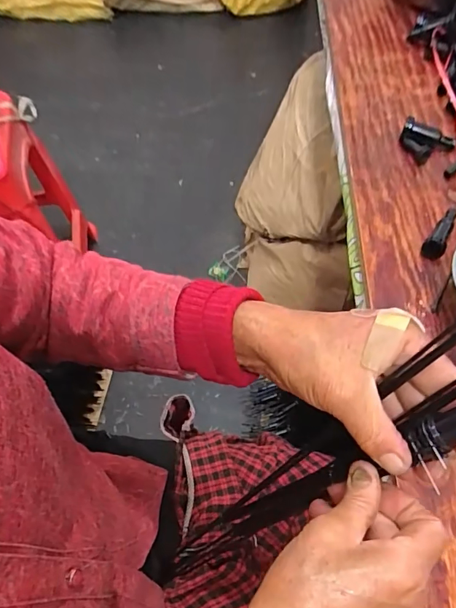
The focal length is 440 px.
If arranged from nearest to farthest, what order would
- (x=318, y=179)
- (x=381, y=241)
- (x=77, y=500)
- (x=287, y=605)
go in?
(x=287, y=605) < (x=77, y=500) < (x=381, y=241) < (x=318, y=179)

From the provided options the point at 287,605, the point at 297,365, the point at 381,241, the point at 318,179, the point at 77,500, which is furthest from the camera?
the point at 318,179

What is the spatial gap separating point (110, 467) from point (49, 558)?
0.727ft

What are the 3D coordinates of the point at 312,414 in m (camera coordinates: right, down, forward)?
(0.227, 0.312, 1.150)

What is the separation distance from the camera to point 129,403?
1240mm

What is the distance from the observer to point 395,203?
0.572 metres

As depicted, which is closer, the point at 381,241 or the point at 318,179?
the point at 381,241

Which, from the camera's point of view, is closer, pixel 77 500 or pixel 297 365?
pixel 297 365

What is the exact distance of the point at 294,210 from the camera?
102.2cm

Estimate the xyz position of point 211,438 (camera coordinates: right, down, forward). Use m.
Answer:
(-0.023, 0.190, 0.577)

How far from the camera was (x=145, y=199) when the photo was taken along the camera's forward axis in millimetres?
2010

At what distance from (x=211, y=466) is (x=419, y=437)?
34.0 centimetres

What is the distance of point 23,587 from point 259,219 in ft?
3.423

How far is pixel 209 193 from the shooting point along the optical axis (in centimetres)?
190.9

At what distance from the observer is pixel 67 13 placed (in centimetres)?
248.0

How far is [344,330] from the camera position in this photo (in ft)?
0.860

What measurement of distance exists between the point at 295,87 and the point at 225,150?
2.711ft

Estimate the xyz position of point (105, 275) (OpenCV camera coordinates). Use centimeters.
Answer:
(-9.0, -1.3, 34.3)

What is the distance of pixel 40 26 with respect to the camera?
2.492 meters

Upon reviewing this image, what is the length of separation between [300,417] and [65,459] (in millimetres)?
934

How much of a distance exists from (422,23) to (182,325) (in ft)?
2.221

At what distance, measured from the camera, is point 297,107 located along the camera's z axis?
107.5 centimetres
